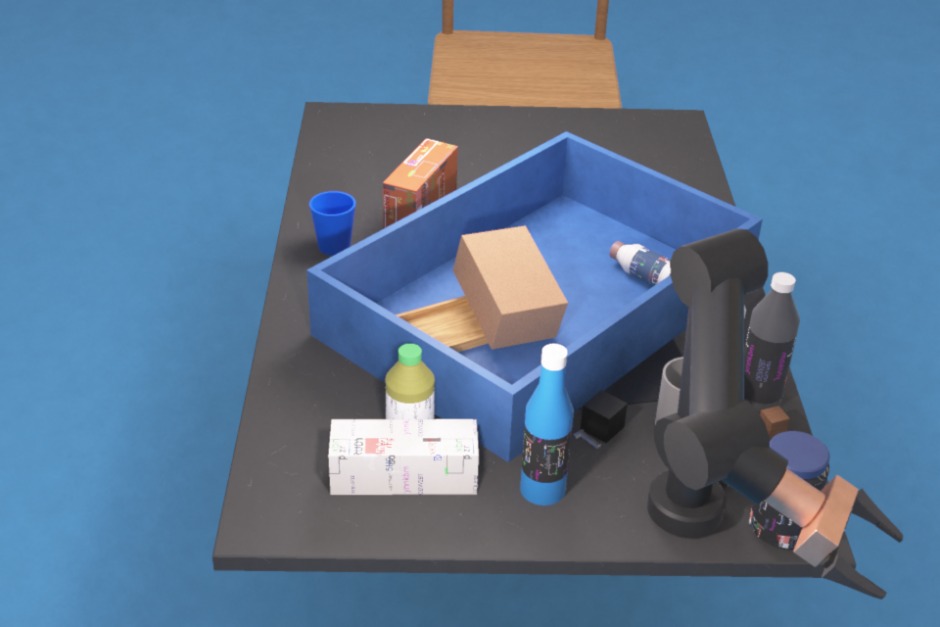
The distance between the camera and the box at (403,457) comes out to 1.61 m.
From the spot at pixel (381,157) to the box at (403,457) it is 0.89 m.
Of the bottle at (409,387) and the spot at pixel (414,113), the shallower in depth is the bottle at (409,387).
